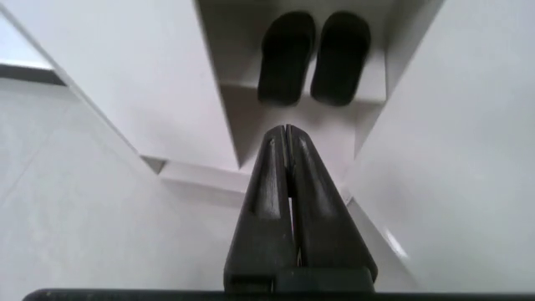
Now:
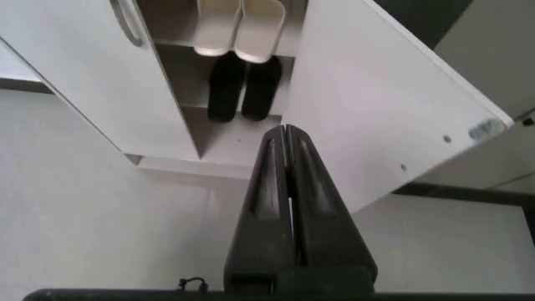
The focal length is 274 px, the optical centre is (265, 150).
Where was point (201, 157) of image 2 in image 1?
[241, 166]
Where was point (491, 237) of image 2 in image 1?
out of view
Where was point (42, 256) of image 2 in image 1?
[29, 284]
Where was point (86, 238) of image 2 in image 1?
[86, 265]
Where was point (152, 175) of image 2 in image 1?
[177, 188]
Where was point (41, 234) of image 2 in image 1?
[34, 255]
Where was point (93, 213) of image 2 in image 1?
[99, 232]
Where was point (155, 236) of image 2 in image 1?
[172, 270]
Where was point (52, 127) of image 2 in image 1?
[71, 126]
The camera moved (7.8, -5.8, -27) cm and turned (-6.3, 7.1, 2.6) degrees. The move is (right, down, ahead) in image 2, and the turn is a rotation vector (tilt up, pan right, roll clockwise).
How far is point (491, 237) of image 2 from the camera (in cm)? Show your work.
Match in image 1: out of view, so can't triangulate
Depth by eye ~ 106.9 cm
